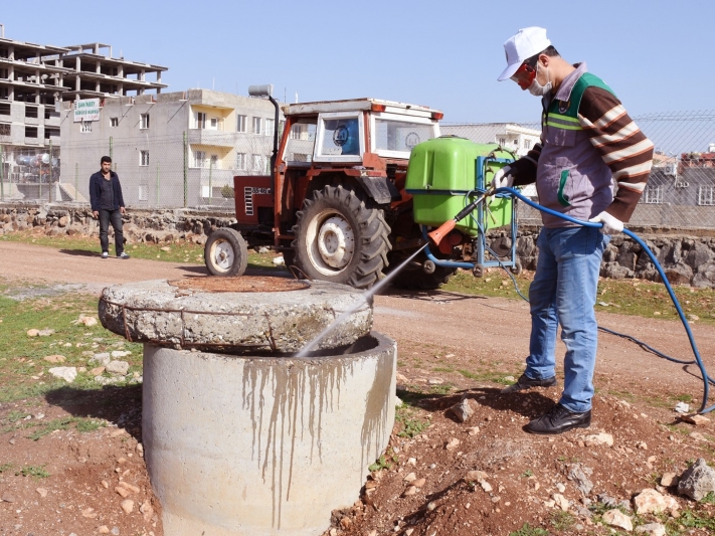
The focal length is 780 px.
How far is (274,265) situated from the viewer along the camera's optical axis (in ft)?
41.5

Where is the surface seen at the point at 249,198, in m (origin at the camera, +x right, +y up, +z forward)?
(-1.57, 1.01, 11.28)

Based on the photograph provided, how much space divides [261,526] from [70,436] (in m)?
1.33

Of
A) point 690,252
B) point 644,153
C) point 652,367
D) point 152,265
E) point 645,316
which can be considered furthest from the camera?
point 152,265

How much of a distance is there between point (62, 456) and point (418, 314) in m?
4.76

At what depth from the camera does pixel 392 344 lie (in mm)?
4236

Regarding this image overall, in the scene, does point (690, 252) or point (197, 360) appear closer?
point (197, 360)

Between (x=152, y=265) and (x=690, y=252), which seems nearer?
(x=690, y=252)

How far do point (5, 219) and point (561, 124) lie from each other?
19721 millimetres

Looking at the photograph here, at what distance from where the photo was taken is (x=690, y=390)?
203 inches

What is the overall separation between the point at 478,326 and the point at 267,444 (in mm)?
4345

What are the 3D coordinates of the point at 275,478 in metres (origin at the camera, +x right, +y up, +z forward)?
(-0.40, -1.01, 3.73)

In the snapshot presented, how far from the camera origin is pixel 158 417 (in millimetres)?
3917

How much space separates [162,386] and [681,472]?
2.49 meters

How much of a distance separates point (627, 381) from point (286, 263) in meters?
6.23

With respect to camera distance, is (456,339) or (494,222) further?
(494,222)

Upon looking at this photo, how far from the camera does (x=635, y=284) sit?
1026 centimetres

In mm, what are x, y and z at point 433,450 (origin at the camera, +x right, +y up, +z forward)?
(398, -947, 4039)

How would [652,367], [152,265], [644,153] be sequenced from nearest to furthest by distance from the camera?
1. [644,153]
2. [652,367]
3. [152,265]

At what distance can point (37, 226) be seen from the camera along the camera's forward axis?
19.7m

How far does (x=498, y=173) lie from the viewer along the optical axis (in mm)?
4343

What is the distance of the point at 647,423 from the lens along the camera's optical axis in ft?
13.0

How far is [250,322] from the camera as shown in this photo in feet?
12.3
